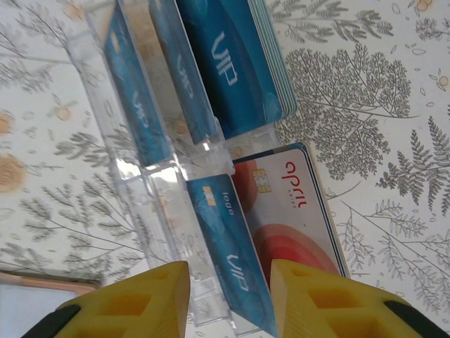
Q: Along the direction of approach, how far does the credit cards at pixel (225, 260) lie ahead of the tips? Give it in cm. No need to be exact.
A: 5 cm
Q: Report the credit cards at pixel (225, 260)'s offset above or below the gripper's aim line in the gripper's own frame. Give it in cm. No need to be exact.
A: 4 cm down
